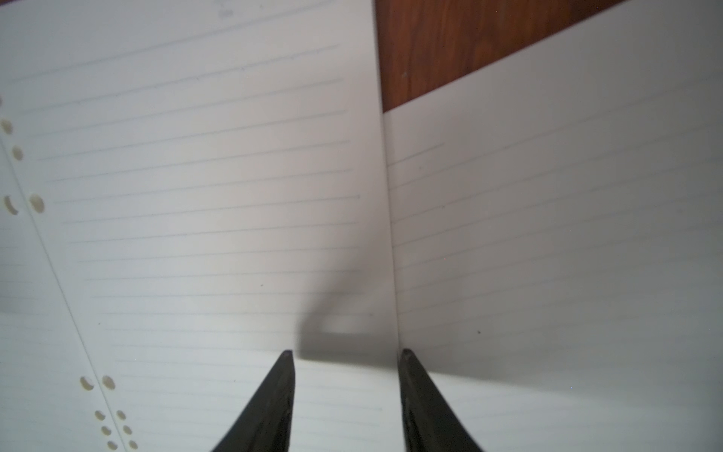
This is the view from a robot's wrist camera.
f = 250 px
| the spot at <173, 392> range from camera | 122 mm |
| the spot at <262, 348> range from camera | 107 mm |
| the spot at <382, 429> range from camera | 109 mm |
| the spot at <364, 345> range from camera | 99 mm |
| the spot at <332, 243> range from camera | 89 mm |
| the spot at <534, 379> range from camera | 91 mm |
